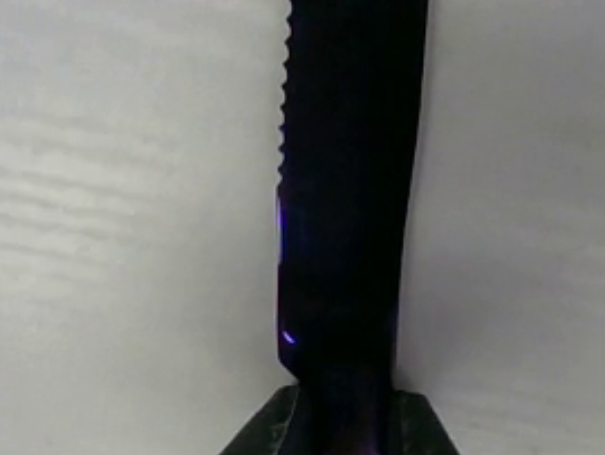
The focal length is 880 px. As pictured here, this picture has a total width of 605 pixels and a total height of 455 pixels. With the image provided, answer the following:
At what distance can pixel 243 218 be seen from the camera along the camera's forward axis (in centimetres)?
13.4

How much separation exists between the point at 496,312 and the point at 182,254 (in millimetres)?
49

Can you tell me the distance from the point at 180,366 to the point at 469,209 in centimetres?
5.4

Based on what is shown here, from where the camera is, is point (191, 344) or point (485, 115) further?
point (191, 344)

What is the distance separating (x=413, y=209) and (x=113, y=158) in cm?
4.4

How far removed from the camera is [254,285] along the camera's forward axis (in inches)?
5.43

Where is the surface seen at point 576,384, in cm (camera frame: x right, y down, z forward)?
(4.5, 2.6, 13.9)

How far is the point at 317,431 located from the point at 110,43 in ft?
0.22

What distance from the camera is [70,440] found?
6.05 inches

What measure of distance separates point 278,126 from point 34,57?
0.04 meters

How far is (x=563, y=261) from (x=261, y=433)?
0.05 m

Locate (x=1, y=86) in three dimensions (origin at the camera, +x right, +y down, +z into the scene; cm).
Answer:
(-4.2, -2.0, 13.0)

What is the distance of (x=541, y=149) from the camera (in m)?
0.12

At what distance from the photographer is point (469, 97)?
12.3cm

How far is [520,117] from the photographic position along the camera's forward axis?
0.403 feet

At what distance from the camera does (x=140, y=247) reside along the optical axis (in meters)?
0.14

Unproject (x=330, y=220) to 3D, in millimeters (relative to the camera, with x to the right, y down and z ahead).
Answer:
(4, -1, 130)

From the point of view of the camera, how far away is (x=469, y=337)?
0.451 ft

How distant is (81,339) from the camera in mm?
145
